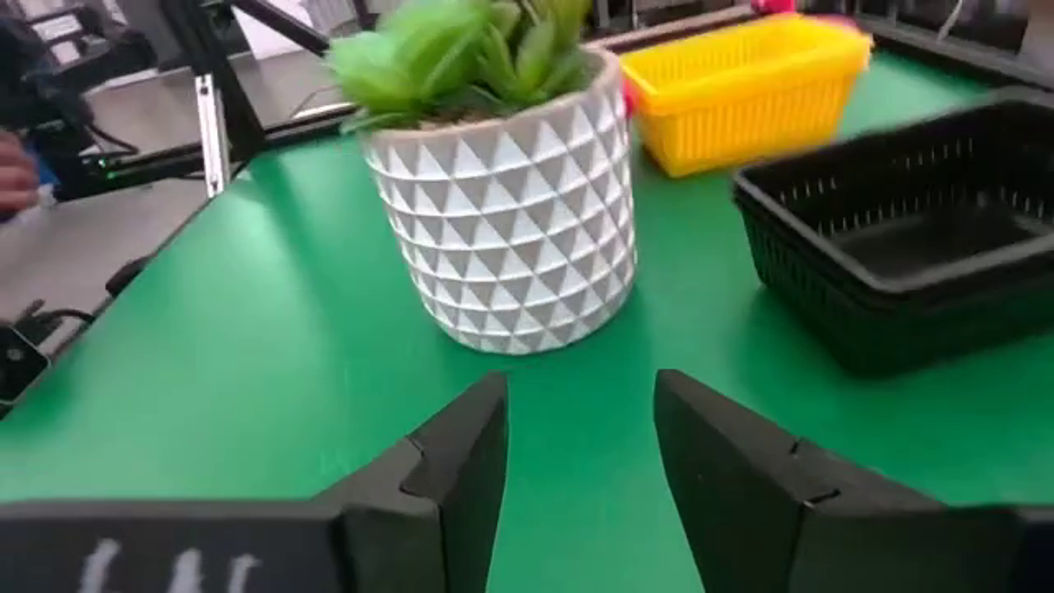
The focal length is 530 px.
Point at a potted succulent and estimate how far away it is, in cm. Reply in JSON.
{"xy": [488, 122], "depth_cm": 21.3}
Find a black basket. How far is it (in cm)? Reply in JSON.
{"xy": [898, 219], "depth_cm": 30.3}
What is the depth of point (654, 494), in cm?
21.4
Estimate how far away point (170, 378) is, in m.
0.345
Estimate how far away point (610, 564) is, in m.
0.196
